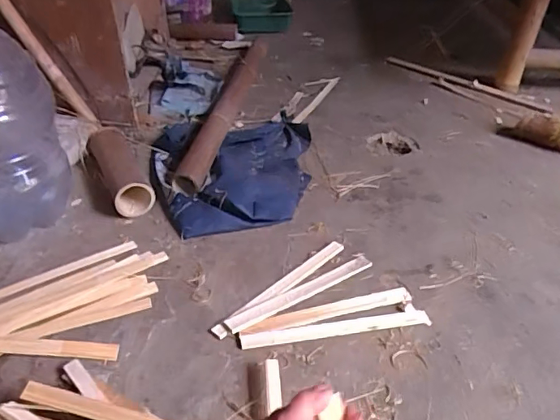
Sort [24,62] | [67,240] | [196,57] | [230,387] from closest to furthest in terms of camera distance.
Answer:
[230,387], [24,62], [67,240], [196,57]

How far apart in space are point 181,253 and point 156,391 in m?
0.296

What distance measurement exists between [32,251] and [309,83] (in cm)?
100.7

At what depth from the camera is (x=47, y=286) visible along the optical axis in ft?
2.854

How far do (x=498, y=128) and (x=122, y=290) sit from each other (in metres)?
1.037

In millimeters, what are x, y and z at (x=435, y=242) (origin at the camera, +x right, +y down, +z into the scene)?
(298, 61, 976)

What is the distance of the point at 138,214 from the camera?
1.058 m

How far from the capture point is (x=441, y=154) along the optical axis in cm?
120.6

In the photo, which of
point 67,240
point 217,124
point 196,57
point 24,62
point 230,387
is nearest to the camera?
point 230,387

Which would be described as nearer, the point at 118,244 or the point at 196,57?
the point at 118,244

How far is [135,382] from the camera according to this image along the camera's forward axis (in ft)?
2.418

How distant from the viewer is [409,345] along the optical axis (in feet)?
2.586

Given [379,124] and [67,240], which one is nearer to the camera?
[67,240]

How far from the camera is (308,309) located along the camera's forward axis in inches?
32.73

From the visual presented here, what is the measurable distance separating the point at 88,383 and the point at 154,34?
125.6cm

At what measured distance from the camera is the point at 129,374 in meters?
0.746

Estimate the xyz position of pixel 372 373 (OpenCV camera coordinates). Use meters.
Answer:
(0.136, 0.239, 0.755)

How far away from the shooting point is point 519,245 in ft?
3.199

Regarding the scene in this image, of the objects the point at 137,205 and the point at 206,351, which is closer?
the point at 206,351

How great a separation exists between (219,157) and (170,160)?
0.397 ft

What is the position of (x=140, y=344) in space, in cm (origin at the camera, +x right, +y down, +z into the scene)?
(-21.7, 20.8, 78.3)

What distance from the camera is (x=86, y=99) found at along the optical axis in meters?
1.310

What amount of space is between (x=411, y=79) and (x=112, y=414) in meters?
1.339
